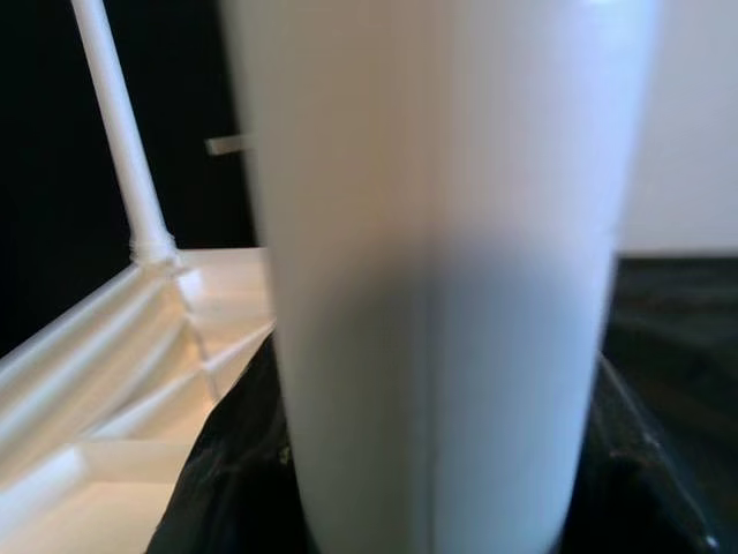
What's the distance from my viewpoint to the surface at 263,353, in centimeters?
Roughly 7.4 cm from the viewpoint.
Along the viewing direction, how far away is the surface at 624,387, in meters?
It's roughly 0.066 m from the lens.
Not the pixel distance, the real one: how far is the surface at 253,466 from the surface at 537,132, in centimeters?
Just about 5.1 cm.
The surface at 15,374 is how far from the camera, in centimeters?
About 34.9 cm.
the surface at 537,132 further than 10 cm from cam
No
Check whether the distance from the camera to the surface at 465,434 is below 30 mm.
No
